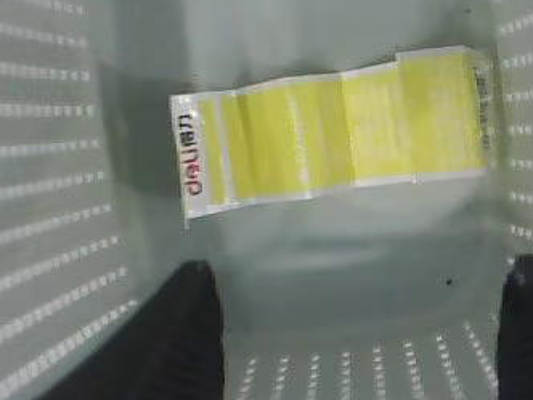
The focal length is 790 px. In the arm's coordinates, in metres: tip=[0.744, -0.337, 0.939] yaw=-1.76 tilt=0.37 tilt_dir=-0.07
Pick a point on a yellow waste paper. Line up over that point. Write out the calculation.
Yellow waste paper: pixel (336, 140)
Where the gripper would land: (365, 170)
Error right in the image ≈ -0.010 m
Error up in the image ≈ 0.009 m
Image right, in the arm's axes = (cos(yaw), sin(yaw)) = (cos(-1.76), sin(-1.76)) = (-0.188, -0.982)
Image up, in the arm's axes = (-sin(yaw), cos(yaw)) = (0.982, -0.188)
Move = error right × image right + error up × image up = -0.010 × (-0.188, -0.982) + 0.009 × (0.982, -0.188) = (0.011, 0.008) m
Goal = tip + move = (0.744, -0.337) + (0.011, 0.008) = (0.755, -0.329) m
Length of the move = √(0.011² + 0.008²) = 0.014 m
Already lined up (within 0.02 m)? 0.014 < 0.02, so yes
